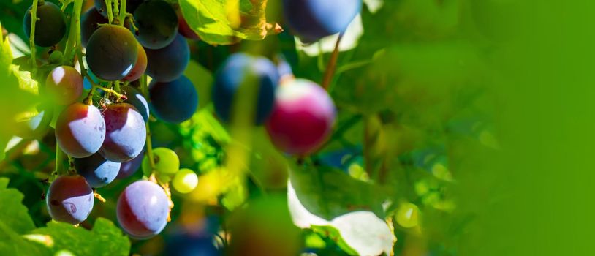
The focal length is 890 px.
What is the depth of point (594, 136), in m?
0.09
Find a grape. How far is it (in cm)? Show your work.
Position in the image: (300, 117)
Edges: (289, 153), (311, 82)
Size in pixels = √((311 - 289)² + (153 - 82)²) = 74 px
True size ≈ 1.9 cm
Depth = focal length × true size / size in pixels = 890 × 1.9 / 74 = 22.9 cm
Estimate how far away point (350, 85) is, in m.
0.27
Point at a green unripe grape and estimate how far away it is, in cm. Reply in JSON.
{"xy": [162, 164], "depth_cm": 22.0}
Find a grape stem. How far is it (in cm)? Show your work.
Position in the image: (332, 64)
Edges: (324, 89), (341, 32)
Size in pixels = √((341 - 324)² + (89 - 32)²) = 59 px
True size ≈ 1.7 cm
Depth = focal length × true size / size in pixels = 890 × 1.7 / 59 = 25.6 cm
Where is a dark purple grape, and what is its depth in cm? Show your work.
Position in the image: (241, 80)
Edges: (213, 103), (275, 67)
Size in pixels = √((275 - 213)² + (103 - 67)²) = 72 px
True size ≈ 1.7 cm
Depth = focal length × true size / size in pixels = 890 × 1.7 / 72 = 21.0 cm
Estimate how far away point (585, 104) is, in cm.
9.1
